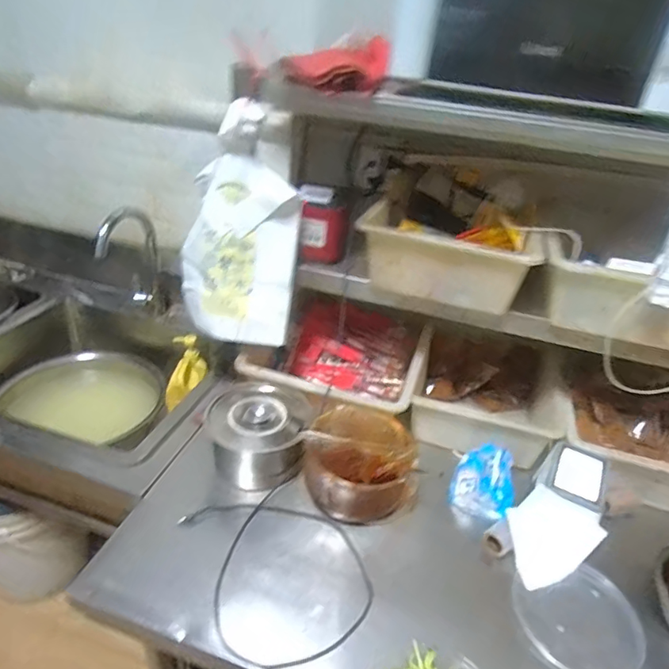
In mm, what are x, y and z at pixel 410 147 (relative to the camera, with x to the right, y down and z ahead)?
(152, -376, 1005)

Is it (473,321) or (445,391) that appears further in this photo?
(445,391)

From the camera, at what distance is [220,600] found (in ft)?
2.20

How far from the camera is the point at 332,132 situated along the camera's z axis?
41.11 inches

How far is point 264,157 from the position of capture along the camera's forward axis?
3.583 feet

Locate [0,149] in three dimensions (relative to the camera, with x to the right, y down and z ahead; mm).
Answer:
(-934, -517, 1400)

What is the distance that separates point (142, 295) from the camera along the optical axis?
4.389ft

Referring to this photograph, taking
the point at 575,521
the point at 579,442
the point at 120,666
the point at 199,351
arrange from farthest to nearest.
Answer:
the point at 120,666 → the point at 199,351 → the point at 579,442 → the point at 575,521

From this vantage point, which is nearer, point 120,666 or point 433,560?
point 433,560

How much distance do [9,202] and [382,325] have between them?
1169 millimetres

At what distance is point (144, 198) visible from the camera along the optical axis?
1.34 metres

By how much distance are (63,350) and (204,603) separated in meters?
1.03

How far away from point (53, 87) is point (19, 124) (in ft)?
0.65

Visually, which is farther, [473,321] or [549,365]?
[549,365]

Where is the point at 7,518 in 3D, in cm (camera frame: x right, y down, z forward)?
(-82.6, 46.6, 126.6)

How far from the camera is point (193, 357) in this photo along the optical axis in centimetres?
121.3

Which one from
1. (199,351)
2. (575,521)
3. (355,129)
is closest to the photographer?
(575,521)

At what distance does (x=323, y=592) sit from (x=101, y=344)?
3.431 ft

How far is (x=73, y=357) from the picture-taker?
1.32 meters

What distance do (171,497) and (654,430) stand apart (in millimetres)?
894

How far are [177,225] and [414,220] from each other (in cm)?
71.2

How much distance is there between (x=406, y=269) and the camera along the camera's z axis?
79.8 cm

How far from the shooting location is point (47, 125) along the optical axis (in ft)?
4.31
